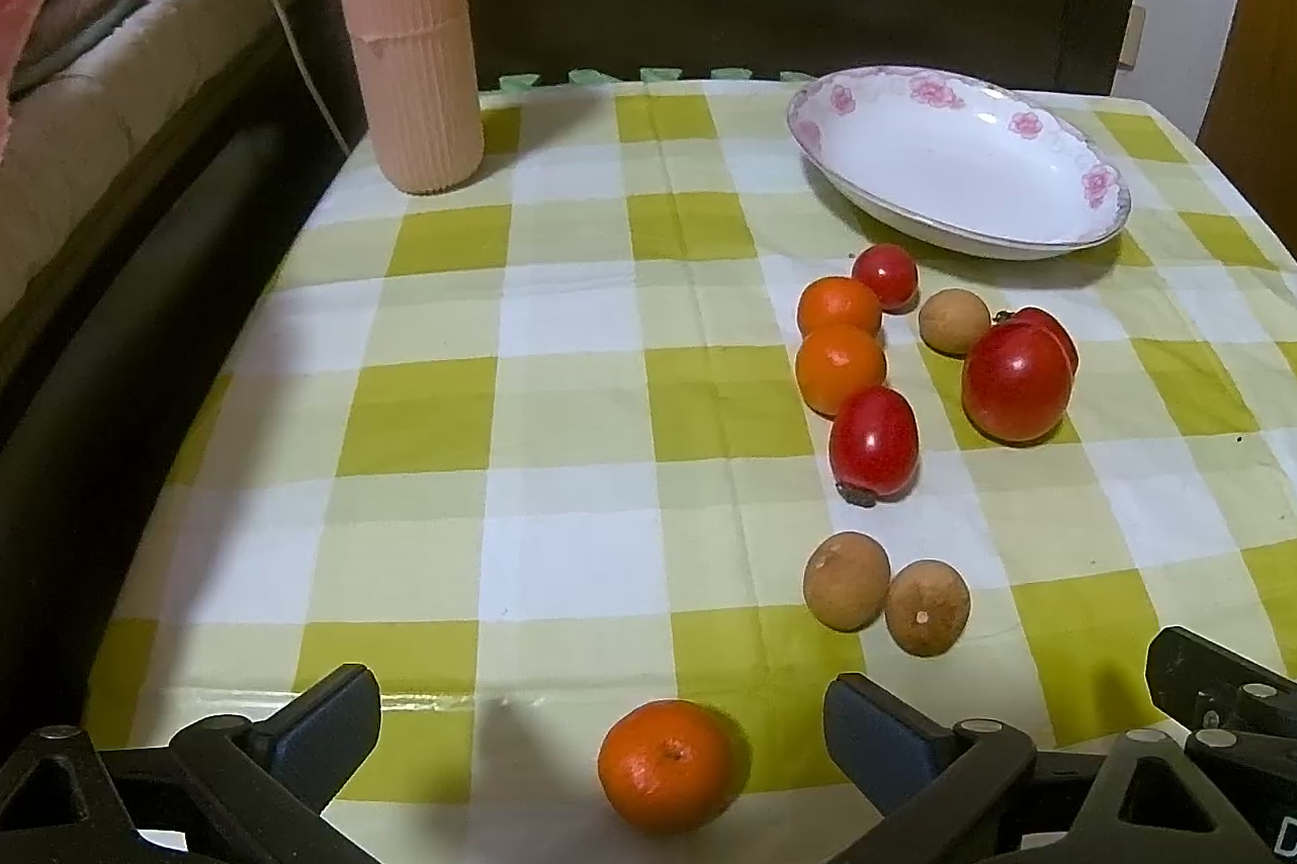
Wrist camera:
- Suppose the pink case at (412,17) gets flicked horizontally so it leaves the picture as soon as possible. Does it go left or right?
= left
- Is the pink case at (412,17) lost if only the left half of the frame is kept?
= no
